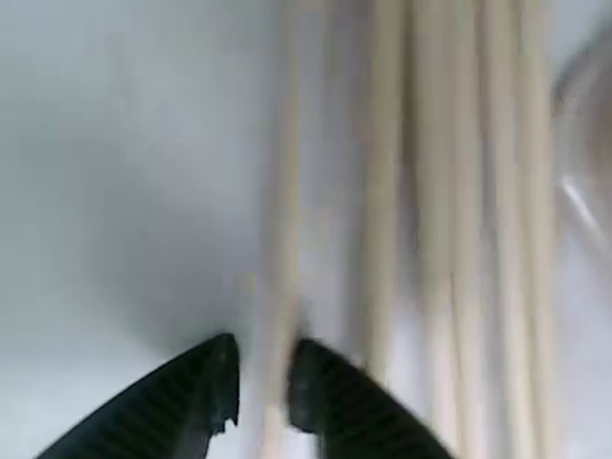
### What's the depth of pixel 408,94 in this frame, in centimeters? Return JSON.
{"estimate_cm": 12.9}

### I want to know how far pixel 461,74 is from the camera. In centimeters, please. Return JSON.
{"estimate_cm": 12.7}

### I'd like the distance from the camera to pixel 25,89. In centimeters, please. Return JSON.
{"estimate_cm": 11.6}

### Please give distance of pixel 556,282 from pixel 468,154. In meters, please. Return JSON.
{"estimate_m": 0.035}

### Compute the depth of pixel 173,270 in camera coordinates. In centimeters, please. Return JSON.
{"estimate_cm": 13.2}

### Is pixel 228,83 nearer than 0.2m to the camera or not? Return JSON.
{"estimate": true}

